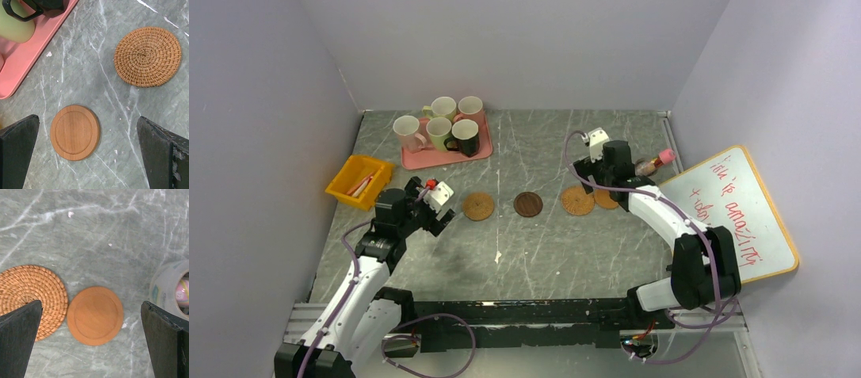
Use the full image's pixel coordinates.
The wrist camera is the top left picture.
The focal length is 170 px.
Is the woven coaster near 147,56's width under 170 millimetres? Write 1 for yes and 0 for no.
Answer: 1
